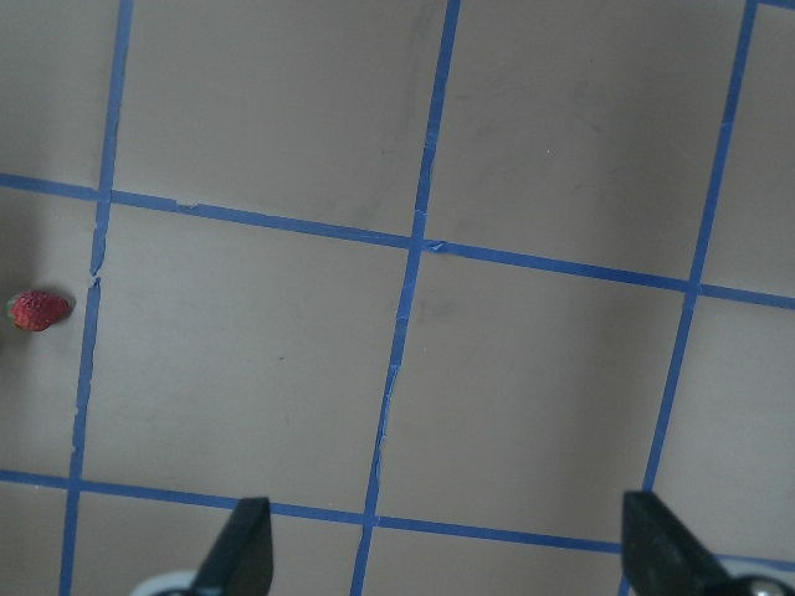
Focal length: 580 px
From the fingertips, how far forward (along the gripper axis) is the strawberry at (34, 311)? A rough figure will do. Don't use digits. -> twenty-six centimetres
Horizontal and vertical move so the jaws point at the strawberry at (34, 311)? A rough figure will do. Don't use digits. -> twenty-eight centimetres to the left; two centimetres up
